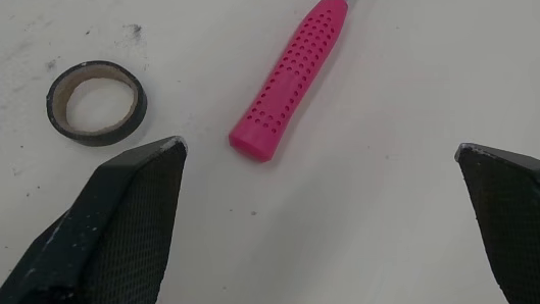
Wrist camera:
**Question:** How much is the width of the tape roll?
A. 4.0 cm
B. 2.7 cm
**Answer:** A

